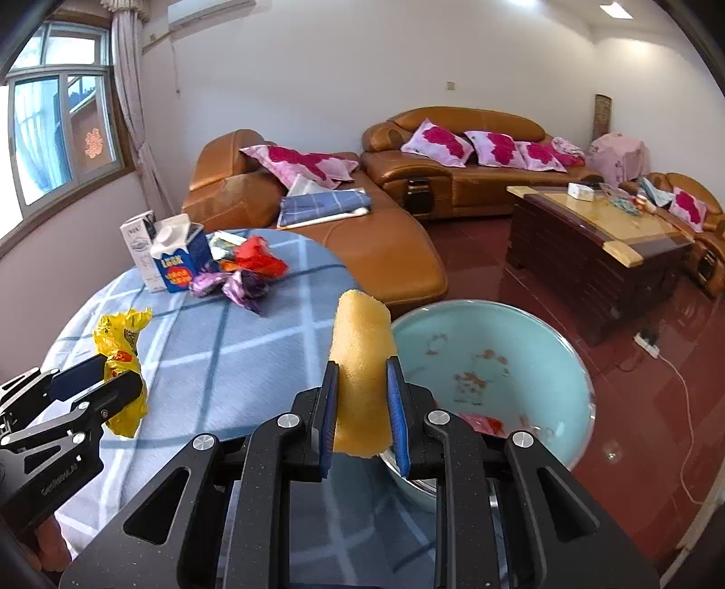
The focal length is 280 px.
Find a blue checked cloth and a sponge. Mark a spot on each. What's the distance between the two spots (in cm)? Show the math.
Blue checked cloth: at (306, 207), depth ~ 112.2 cm
Sponge: at (363, 344), depth ~ 12.2 cm
Gap in the image plane ~ 45.7 cm
Depth gap = 112.2 - 12.2 = 100.0 cm
Distance = sqrt(gap in the image plane**2 + depth gap**2) = sqrt(45.7**2 + 100.0**2) = 109.9 cm
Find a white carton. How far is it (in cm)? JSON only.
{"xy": [137, 232], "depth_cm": 32.3}
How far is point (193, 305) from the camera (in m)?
0.34
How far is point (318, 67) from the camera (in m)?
1.83
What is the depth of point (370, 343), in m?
0.12
